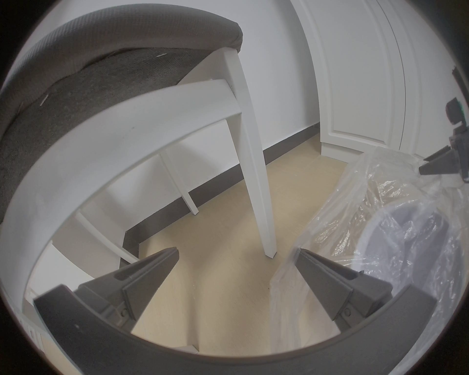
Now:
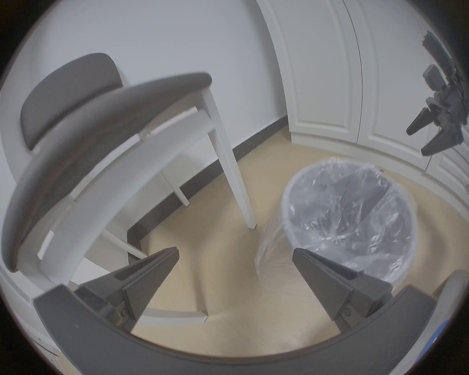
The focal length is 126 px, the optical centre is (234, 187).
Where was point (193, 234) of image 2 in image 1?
[197, 249]
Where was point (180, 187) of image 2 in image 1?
[190, 192]
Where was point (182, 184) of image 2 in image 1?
[192, 189]
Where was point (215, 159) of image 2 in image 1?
[234, 163]
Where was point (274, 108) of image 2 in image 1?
[303, 115]
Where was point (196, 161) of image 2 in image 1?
[211, 164]
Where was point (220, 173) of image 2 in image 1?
[239, 181]
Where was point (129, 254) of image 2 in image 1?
[122, 260]
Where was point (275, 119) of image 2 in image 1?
[304, 127]
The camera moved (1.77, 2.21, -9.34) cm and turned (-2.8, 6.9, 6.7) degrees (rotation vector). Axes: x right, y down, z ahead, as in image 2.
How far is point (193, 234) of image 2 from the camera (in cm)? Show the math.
In image 1: (197, 249)
Lens distortion: too large to triangulate
Depth ≈ 48.3 cm
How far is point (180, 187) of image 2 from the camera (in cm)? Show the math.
In image 1: (190, 192)
Lens distortion: small
Corrected for the turn = (190, 192) rotated by (2.8, -6.9, -6.7) degrees = (173, 192)
Parallax in x = 173 - 180 = -7 px, too small to triangulate
Depth ≈ 60.9 cm
